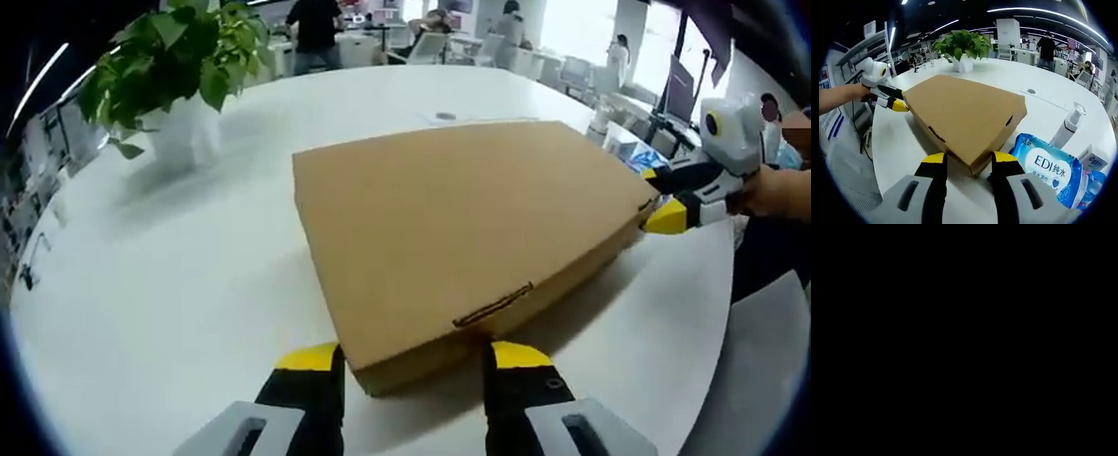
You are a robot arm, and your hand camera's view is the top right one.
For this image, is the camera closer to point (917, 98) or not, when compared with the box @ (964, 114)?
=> Nope
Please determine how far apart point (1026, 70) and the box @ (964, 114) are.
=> Roughly 672 mm in a straight line.
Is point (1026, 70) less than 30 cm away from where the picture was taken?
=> Nope
